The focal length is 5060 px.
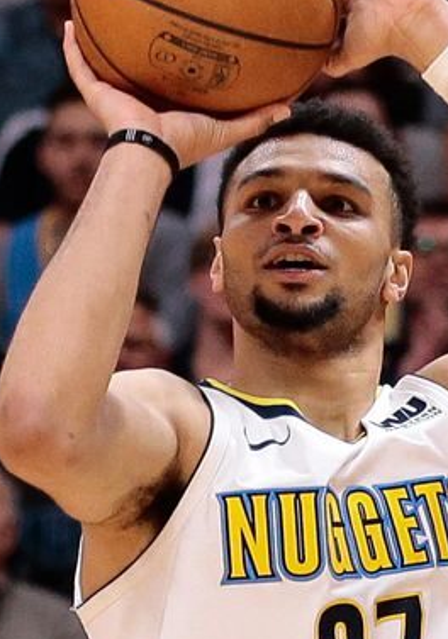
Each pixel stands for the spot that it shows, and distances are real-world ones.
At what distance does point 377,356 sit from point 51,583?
952 centimetres

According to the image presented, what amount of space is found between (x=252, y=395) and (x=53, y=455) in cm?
96

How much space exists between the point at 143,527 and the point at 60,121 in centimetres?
1251

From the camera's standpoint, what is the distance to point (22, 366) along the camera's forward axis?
22.5ft

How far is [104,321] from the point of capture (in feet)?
22.7

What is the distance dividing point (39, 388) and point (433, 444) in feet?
3.27

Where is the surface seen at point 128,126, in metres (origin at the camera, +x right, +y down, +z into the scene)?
(-0.14, -0.28, 7.39)

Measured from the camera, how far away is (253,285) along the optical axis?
7.65 metres

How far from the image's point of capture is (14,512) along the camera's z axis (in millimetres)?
16164

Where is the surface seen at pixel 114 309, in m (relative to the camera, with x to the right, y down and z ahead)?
(-0.15, -0.01, 6.96)

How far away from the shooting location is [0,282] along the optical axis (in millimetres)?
19992

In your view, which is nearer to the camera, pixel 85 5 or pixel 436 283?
pixel 85 5

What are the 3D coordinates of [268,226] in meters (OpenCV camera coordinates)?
(0.07, -0.14, 7.69)

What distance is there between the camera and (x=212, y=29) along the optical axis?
7.49 m

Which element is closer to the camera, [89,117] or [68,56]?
[68,56]

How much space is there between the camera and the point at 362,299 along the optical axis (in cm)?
769

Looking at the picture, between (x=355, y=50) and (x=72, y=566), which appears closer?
(x=355, y=50)

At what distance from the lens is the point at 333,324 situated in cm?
764

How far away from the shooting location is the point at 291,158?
7791mm

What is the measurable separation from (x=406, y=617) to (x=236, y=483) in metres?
0.31

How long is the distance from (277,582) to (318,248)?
695 mm
